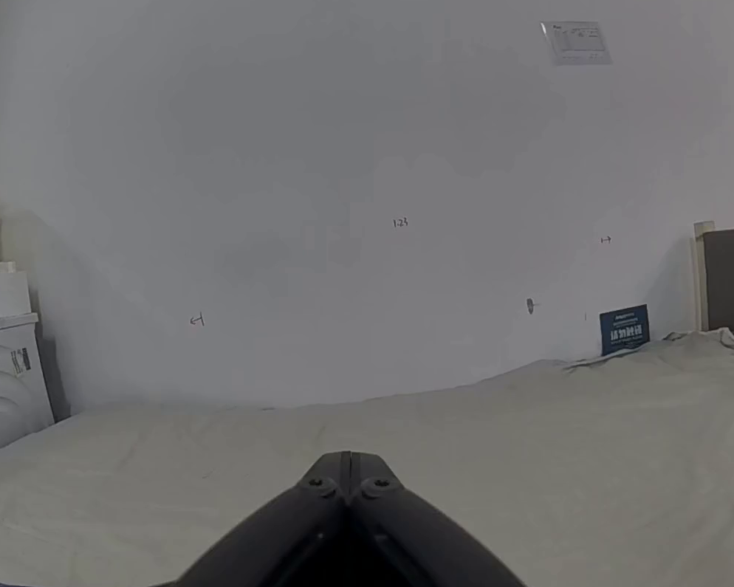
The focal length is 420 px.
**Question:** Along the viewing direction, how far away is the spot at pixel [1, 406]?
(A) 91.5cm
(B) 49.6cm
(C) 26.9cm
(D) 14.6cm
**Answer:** A

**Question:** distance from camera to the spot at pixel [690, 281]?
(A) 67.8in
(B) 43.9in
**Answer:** B

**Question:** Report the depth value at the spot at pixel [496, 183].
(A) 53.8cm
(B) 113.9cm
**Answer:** B

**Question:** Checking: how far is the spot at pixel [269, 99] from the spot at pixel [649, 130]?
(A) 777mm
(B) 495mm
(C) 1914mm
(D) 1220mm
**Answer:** D

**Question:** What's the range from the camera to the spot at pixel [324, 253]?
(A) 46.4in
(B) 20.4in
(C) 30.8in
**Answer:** A

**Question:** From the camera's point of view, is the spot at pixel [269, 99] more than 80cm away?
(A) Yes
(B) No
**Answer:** A

